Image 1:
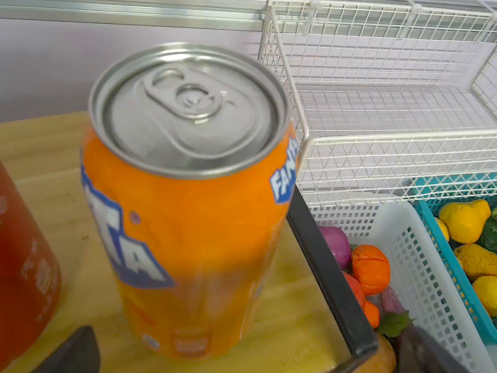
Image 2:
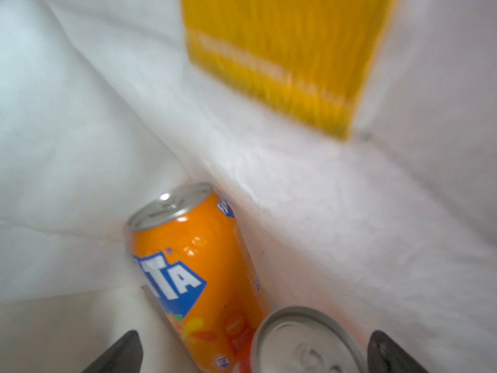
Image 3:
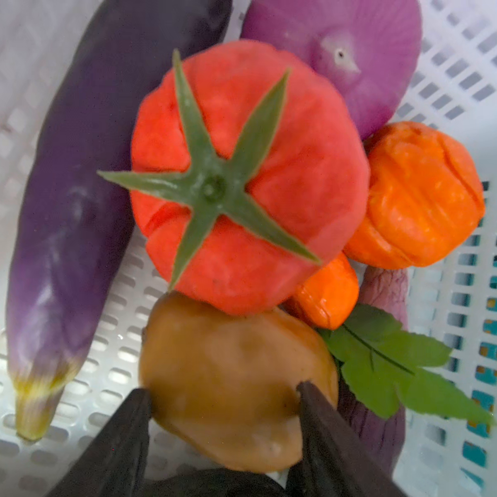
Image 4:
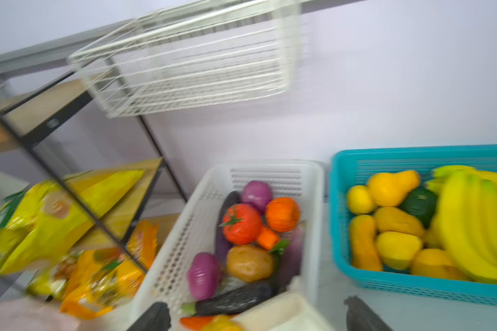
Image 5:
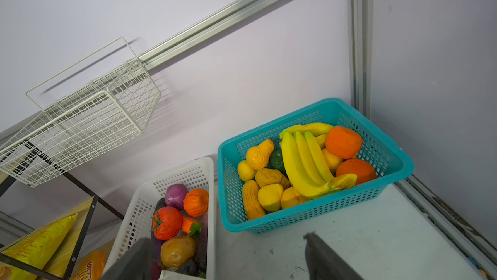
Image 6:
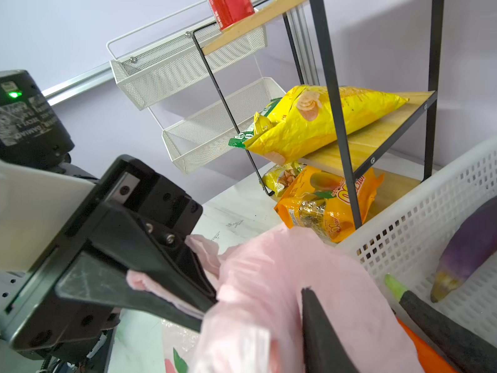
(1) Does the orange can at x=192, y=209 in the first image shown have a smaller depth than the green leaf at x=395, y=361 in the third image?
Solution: yes
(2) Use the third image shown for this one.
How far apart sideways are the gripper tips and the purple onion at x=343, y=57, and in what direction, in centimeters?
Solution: 4.6 cm right
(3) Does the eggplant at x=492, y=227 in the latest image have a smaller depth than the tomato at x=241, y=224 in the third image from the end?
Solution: yes
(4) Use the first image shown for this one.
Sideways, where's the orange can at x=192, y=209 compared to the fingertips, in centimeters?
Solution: 1.4 cm left
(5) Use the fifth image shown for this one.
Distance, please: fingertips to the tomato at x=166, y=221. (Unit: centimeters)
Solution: about 41.5 cm
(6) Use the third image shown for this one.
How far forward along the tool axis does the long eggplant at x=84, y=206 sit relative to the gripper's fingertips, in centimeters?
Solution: about 3.2 cm
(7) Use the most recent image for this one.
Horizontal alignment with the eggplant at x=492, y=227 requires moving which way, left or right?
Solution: right
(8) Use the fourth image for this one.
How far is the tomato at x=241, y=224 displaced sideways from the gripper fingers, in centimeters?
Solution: 2.1 cm left
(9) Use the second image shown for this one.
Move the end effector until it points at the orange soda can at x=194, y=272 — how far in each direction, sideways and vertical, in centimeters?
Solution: 3.1 cm left / 0.4 cm up
